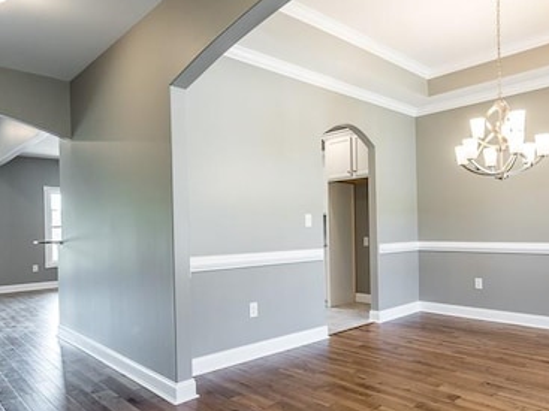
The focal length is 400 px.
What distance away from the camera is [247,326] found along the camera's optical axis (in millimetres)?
3474

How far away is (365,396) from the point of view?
8.83 feet

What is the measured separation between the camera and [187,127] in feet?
10.5

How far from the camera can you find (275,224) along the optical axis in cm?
377

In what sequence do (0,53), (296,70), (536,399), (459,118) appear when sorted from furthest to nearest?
(459,118) → (296,70) → (0,53) → (536,399)

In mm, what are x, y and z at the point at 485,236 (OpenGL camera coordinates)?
(2450, -384, -4888)

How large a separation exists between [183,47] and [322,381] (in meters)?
2.50

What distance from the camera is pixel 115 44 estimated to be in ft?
10.5

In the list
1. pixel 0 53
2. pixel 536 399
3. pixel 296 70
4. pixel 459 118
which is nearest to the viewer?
pixel 536 399

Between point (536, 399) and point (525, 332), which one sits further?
point (525, 332)

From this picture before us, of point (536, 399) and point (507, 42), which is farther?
point (507, 42)

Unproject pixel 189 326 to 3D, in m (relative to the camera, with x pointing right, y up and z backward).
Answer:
(-0.59, -0.83, -2.68)

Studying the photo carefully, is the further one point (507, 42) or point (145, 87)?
point (507, 42)

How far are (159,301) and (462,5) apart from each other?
3326mm

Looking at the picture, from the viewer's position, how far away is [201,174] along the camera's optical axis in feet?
10.7

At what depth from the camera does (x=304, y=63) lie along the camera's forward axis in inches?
153

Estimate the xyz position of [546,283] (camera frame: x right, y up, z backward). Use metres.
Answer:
(2.87, -0.84, -4.43)

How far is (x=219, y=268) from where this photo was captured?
3.30 m

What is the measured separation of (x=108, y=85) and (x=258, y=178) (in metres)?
1.47

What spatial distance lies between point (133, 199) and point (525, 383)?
3.14m

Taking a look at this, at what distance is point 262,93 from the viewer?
3732 mm

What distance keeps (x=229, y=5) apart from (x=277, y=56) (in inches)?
60.8

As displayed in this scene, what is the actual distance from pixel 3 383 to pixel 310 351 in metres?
2.52
